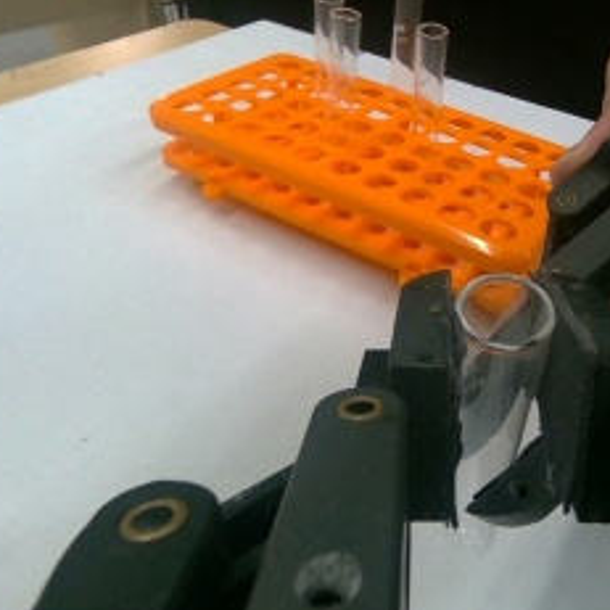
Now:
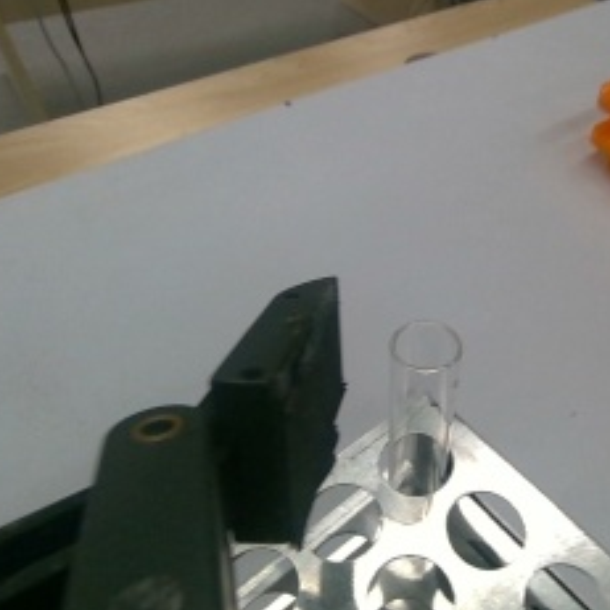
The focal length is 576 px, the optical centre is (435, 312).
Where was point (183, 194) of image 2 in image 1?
out of view
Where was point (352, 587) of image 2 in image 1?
out of view
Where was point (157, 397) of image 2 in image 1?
out of view
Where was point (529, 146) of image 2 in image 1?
[110, 176]
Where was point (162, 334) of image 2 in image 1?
out of view
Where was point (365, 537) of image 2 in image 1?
out of view
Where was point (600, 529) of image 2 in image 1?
hidden
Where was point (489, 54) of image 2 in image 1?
[89, 91]
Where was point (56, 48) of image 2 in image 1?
out of view
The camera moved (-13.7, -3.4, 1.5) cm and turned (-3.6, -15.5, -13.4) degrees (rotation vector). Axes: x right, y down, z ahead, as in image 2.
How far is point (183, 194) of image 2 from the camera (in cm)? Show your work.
In image 1: out of view, so can't triangulate
Depth by eye ≈ 32.1 cm
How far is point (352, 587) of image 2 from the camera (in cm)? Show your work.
In image 1: out of view, so can't triangulate
Depth by eye ≈ 12.3 cm
